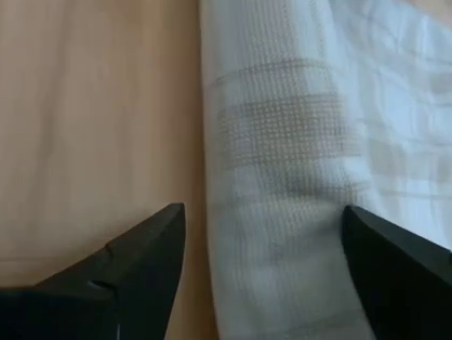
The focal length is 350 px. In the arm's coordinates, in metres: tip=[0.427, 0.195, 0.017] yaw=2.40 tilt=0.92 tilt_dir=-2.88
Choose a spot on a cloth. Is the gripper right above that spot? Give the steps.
Cloth: pixel (342, 126)
Going straight down, the gripper lands at: (266, 216)
Error right in the image ≈ 0.019 m
Error up in the image ≈ 0.030 m
Image right, in the arm's axes = (cos(yaw), sin(yaw)) = (cos(2.40), sin(2.40)) = (-0.737, 0.675)
Image up, in the arm's axes = (-sin(yaw), cos(yaw)) = (-0.675, -0.737)
Move = error right × image right + error up × image up = 0.019 × (-0.737, 0.675) + 0.030 × (-0.675, -0.737) = (-0.034, -0.009) m
Target = tip + move = (0.427, 0.195) + (-0.034, -0.009) = (0.393, 0.186) m
Length of the move = √((-0.034)² + (-0.009)²) = 0.035 m
Lined up (within 0.02 m)? 0.035 ≥ 0.02, so no
